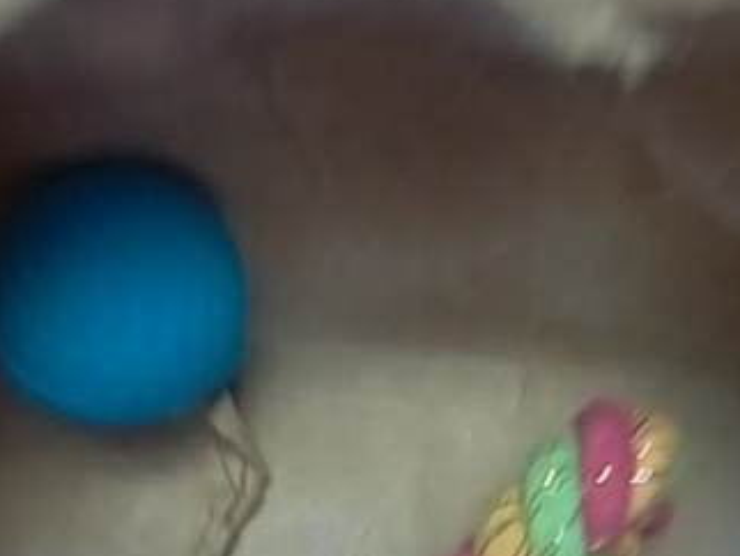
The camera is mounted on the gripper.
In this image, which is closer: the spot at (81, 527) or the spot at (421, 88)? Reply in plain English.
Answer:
The nearer one is the spot at (421, 88).
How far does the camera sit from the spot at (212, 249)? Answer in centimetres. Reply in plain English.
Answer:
I'd estimate 11.9 cm.
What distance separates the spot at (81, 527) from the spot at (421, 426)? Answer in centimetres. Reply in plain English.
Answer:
It's about 6.3 cm.
